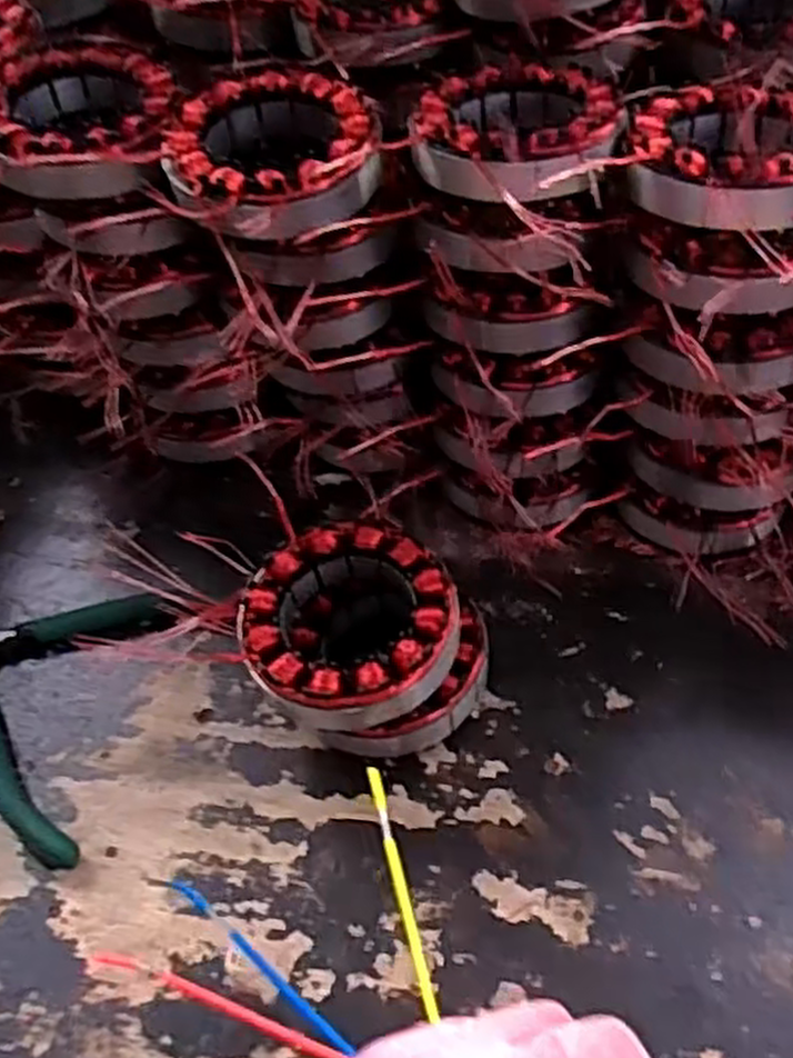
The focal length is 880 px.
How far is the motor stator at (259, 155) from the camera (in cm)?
36.9
